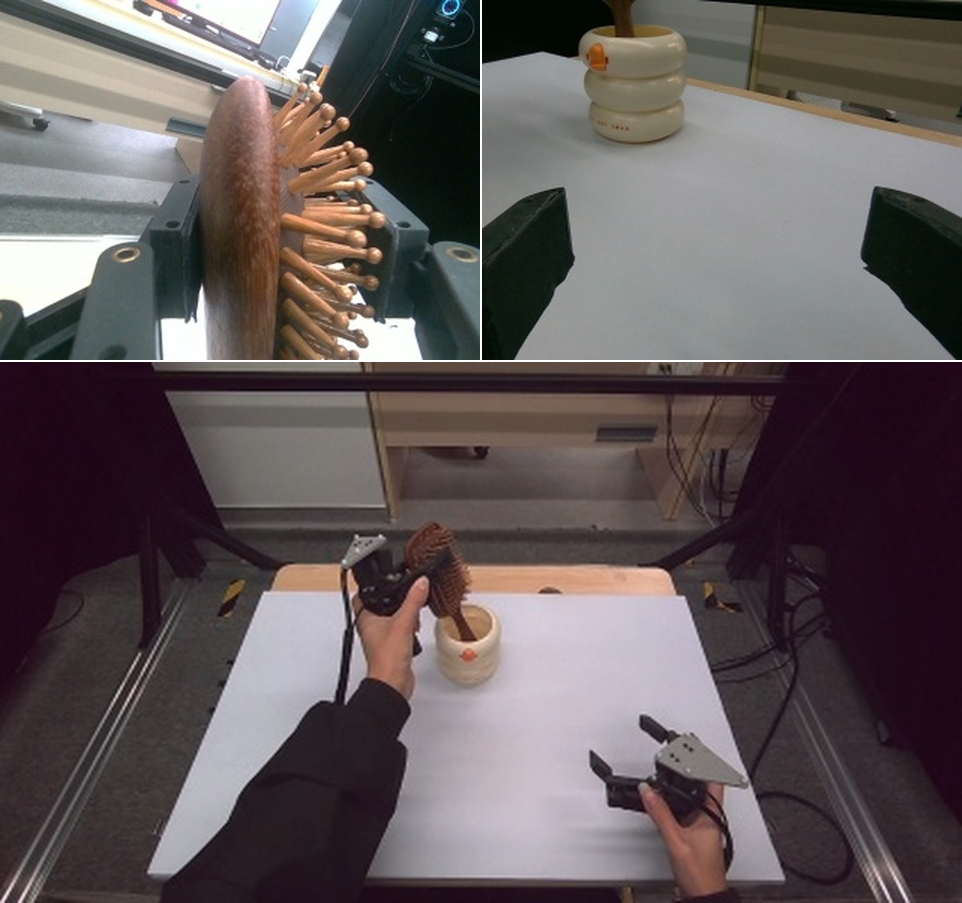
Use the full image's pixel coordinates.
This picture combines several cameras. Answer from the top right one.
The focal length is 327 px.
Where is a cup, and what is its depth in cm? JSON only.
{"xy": [634, 83], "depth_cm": 29.7}
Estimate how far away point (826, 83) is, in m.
1.384
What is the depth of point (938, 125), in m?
1.267
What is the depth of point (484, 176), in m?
0.275
